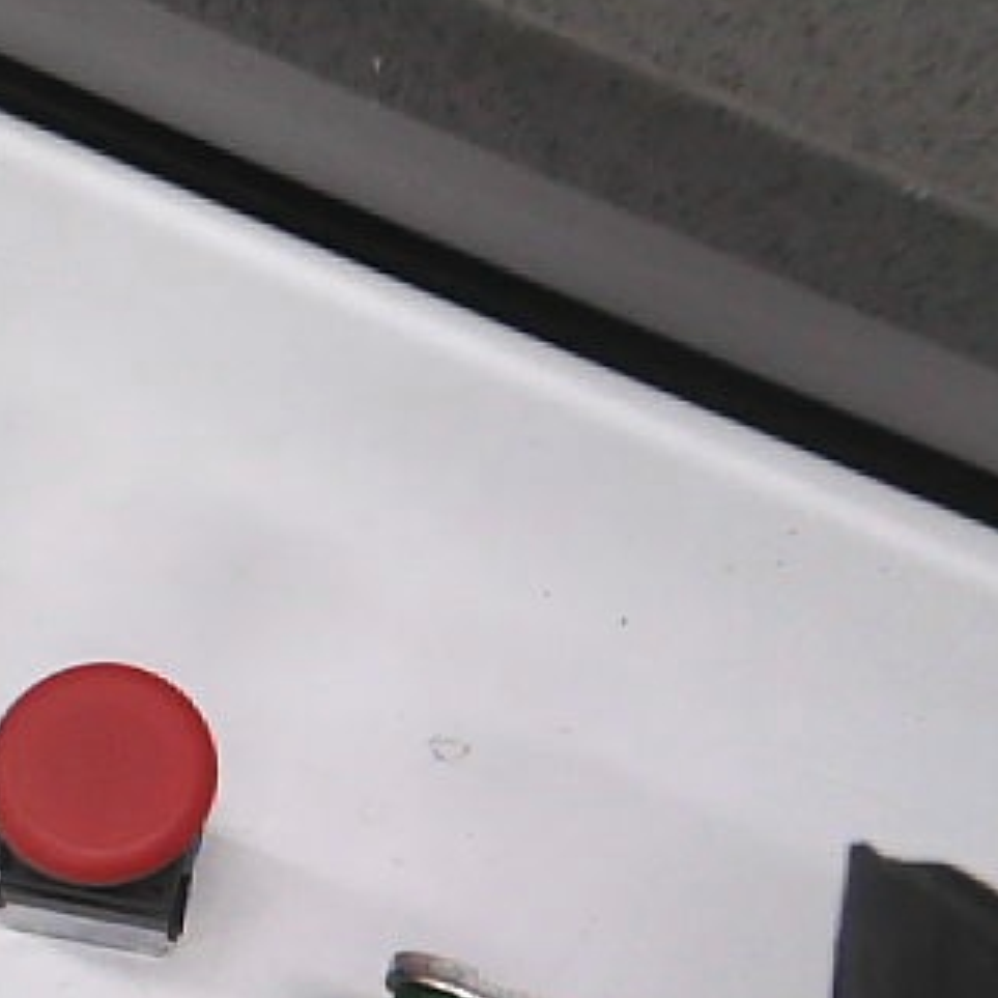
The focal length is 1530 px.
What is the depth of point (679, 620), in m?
0.37
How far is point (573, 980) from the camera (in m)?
0.33
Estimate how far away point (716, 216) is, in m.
0.34
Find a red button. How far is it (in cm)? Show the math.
Location: (101, 760)
Edges: (101, 663), (101, 884)
Size in the image = 884 − 663 = 221 px
Real size ≈ 3.8 cm
Depth = focal length × real size / size in the image = 1530 × 3.8 / 221 = 26.3 cm
